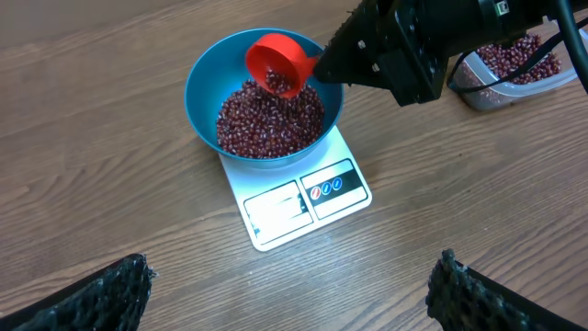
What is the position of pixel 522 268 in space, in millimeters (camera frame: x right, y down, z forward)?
(265, 119, 345)

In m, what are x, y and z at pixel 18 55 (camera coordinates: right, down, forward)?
(-0.428, -0.171, 0.457)

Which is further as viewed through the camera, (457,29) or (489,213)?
(489,213)

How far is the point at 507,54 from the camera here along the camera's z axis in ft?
1.388

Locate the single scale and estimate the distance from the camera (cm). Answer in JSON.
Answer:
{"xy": [276, 211], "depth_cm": 34.9}

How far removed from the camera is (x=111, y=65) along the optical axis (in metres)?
0.452

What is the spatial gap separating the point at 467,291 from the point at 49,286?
16.65 inches

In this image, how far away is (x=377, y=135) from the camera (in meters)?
0.408

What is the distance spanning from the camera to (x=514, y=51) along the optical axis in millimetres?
423

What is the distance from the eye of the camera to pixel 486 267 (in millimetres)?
345

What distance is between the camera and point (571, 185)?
384 millimetres

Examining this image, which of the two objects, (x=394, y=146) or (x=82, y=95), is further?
(x=82, y=95)

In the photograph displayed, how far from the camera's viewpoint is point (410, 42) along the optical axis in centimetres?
17.3

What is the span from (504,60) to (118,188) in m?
0.553

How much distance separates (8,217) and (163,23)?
0.349 metres

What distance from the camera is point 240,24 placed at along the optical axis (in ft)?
1.591

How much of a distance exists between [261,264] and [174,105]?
0.834ft

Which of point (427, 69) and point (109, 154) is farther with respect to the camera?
point (109, 154)
